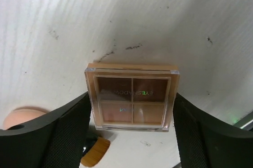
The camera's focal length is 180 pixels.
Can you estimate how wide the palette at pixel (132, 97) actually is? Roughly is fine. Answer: 7 centimeters.
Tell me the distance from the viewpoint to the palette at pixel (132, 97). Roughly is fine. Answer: 14 centimeters.
